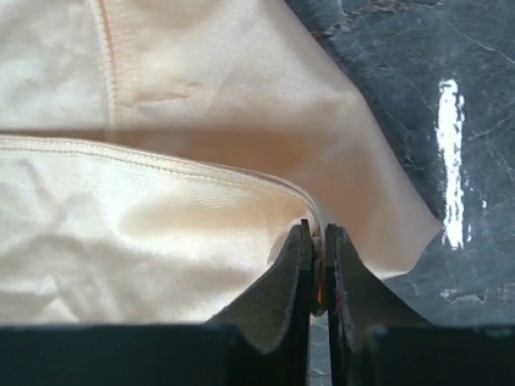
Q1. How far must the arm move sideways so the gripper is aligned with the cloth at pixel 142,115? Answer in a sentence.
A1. The lateral offset of the cloth at pixel 142,115 from the gripper fingertips is 7.4 cm to the left.

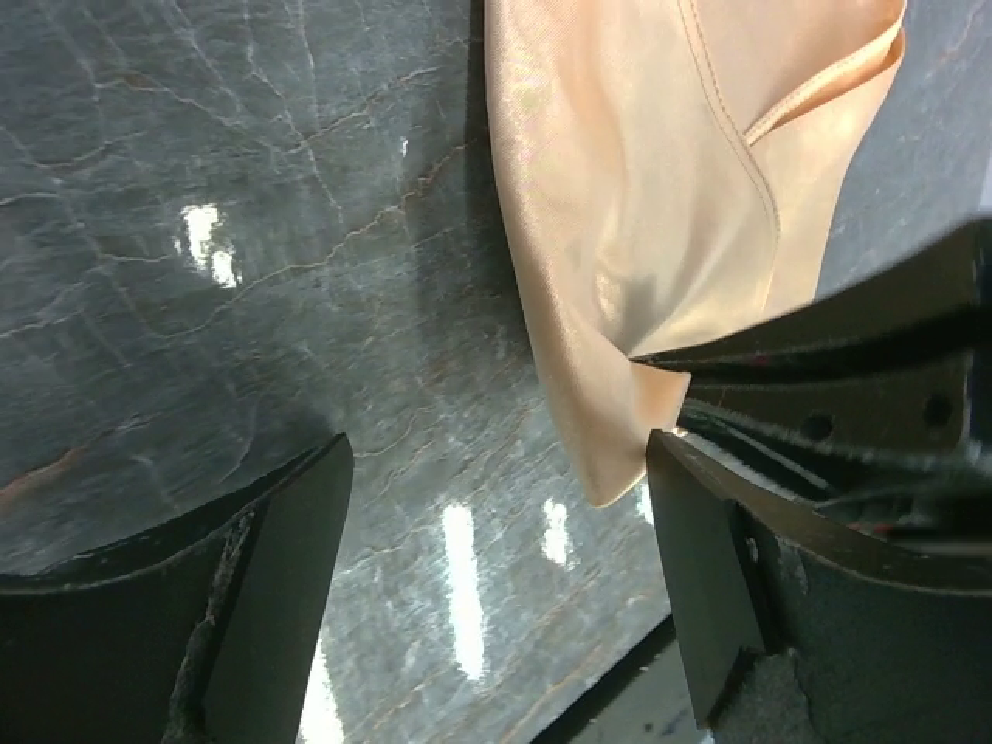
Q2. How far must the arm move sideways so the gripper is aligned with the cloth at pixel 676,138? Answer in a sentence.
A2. The lateral offset of the cloth at pixel 676,138 from the gripper fingertips is 6.2 cm to the right.

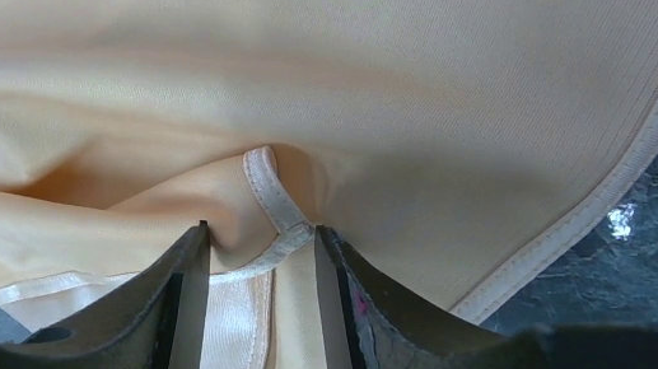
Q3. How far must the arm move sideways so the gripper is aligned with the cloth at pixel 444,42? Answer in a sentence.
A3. The lateral offset of the cloth at pixel 444,42 from the gripper fingertips is 4.5 cm to the right.

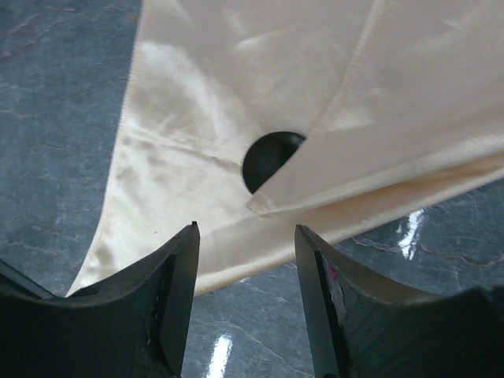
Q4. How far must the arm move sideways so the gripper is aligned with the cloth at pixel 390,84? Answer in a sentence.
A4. The lateral offset of the cloth at pixel 390,84 from the gripper fingertips is 8.9 cm to the right.

